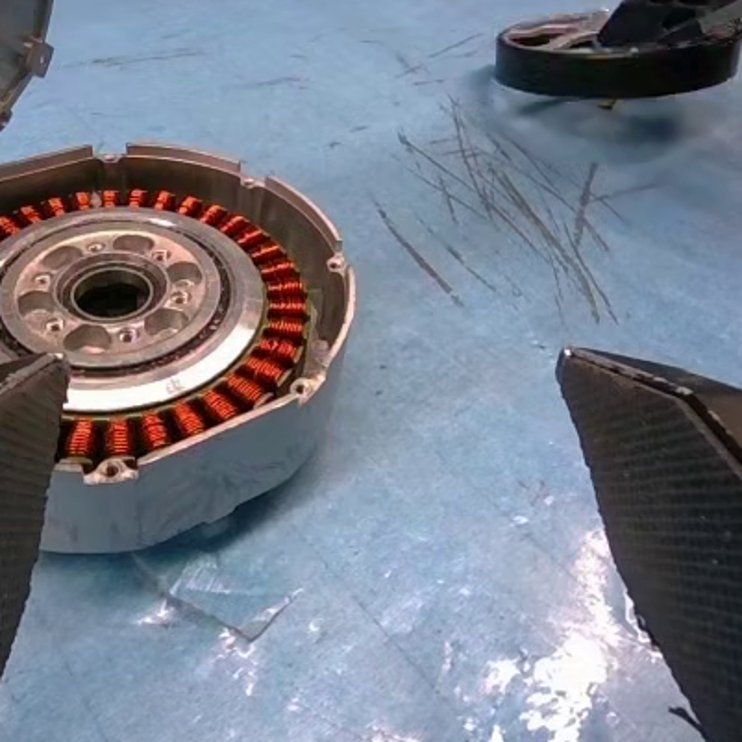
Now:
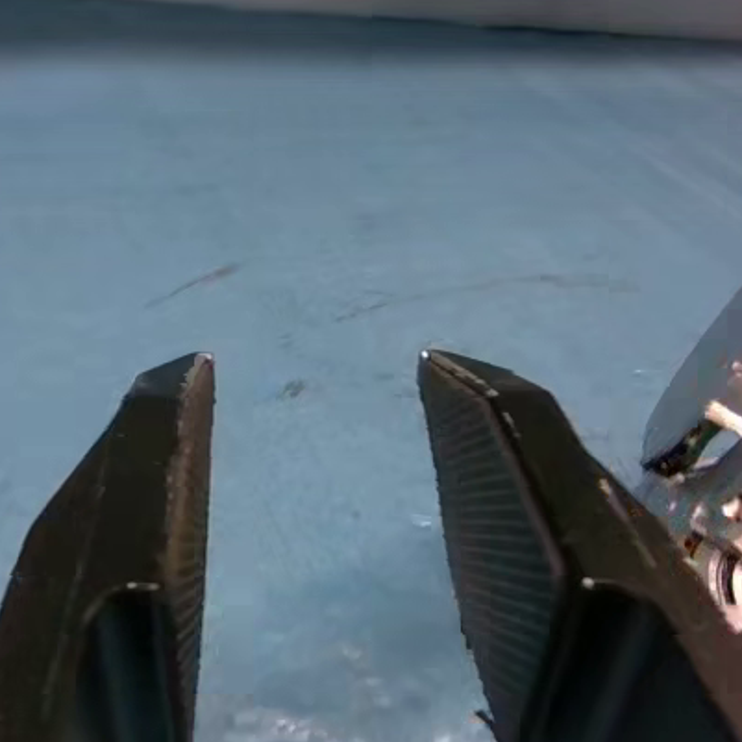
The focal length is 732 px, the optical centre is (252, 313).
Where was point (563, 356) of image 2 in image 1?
[55, 123]
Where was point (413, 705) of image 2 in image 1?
out of view
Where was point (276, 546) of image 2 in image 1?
out of view
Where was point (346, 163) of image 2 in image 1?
out of view
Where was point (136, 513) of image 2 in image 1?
on the gripper
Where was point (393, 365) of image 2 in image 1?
out of view
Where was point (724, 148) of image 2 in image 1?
out of view
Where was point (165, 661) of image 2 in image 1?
on the gripper
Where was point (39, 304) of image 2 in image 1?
out of view
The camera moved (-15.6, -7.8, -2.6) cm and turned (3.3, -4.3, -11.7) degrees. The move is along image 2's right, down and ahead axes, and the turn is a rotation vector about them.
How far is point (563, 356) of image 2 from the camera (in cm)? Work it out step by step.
In image 1: (55, 123)
Lens distortion: small
With the camera's turn undone = (55, 123) rotated by (-3.3, 4.3, 11.7) degrees = (152, 140)
Disparity in x = 152 - 563 = -411 px
Pixels from centre = 152 - 252 = -100 px
Depth = (focal length · move right - pixels from centre · move ahead) / disparity = (732 · (-15.6) - (-100) · (-2.6)) / (-411) = (-11419.2 - 260) / (-411) = -11679.2 / (-411) = 28.4 cm
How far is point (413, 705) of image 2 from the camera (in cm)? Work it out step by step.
In image 1: out of view, so can't triangulate
Depth ≈ 16.8 cm
